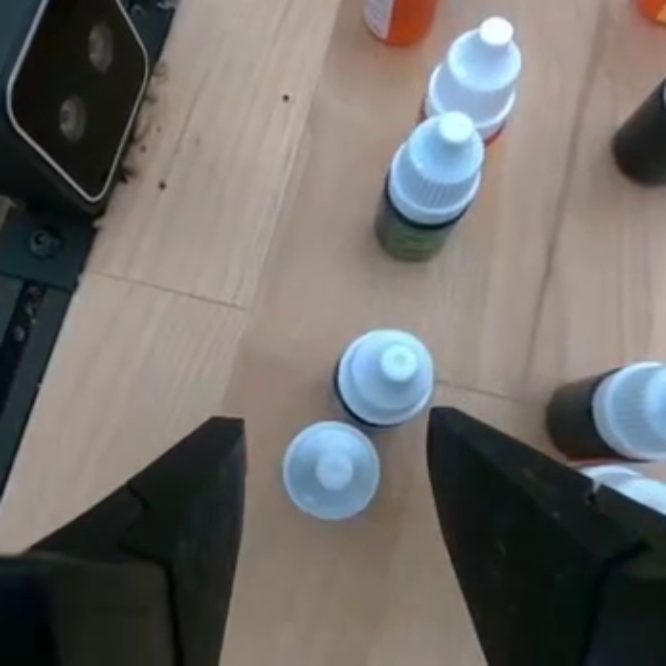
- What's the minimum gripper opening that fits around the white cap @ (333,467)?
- 1.7 centimeters
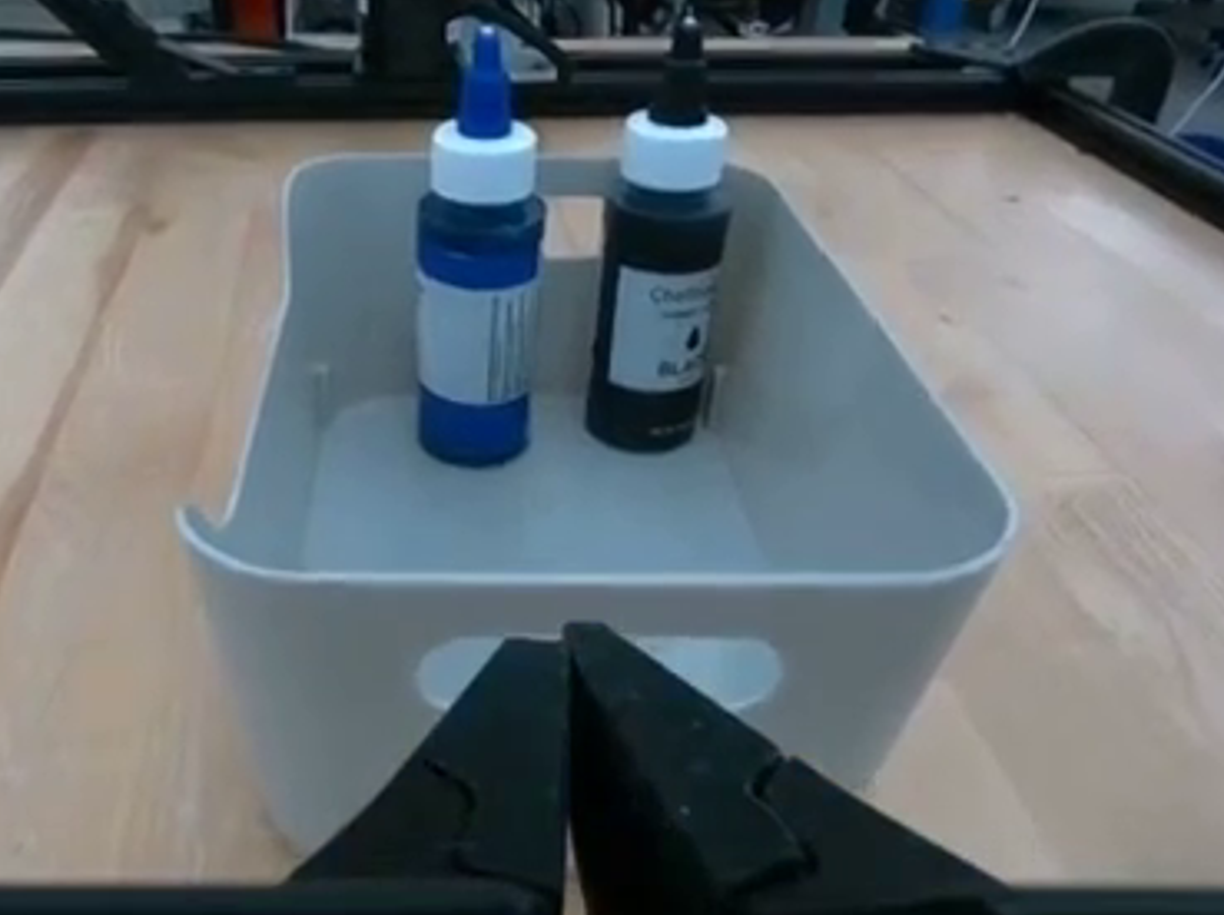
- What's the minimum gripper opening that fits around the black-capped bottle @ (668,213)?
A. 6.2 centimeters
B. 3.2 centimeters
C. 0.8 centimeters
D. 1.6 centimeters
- B
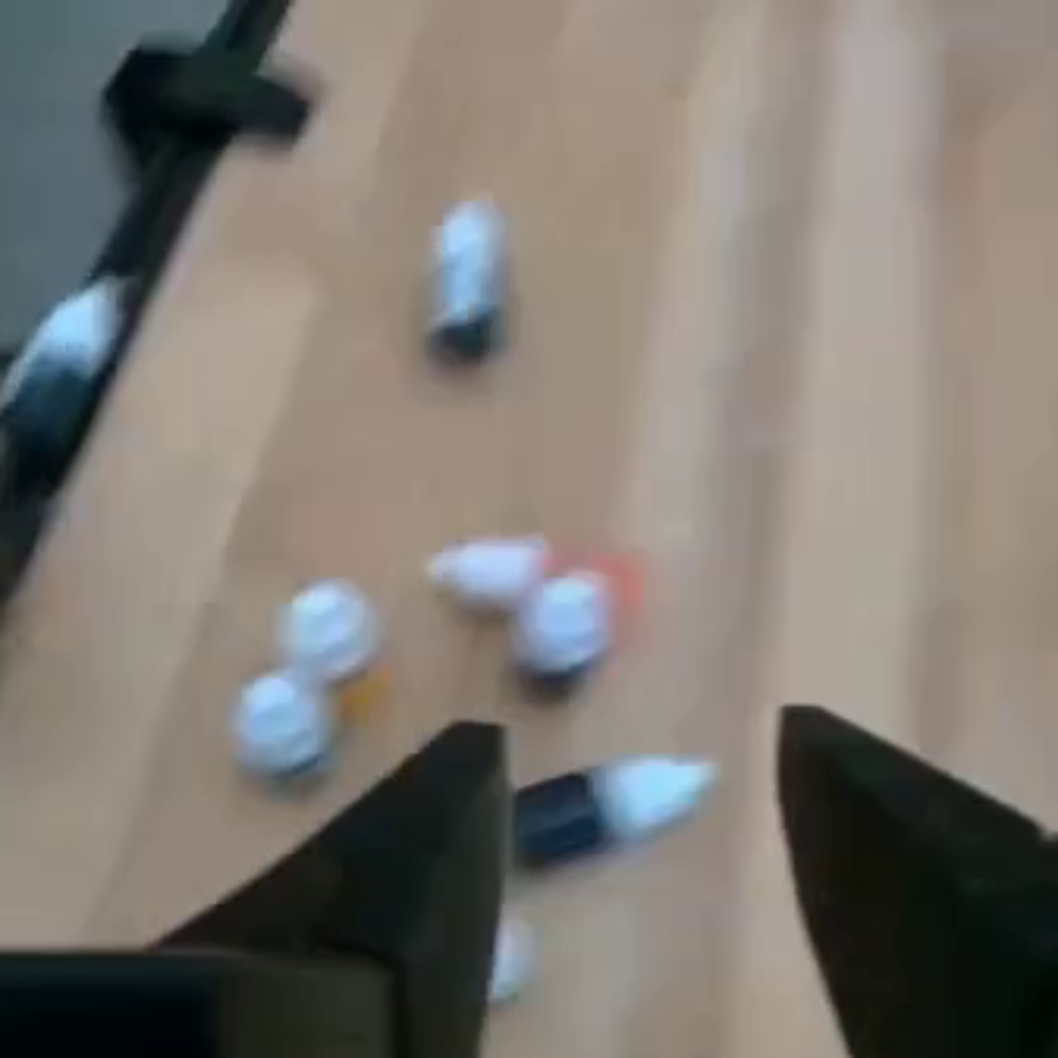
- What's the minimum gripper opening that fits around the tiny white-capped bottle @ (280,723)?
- 1.9 centimeters
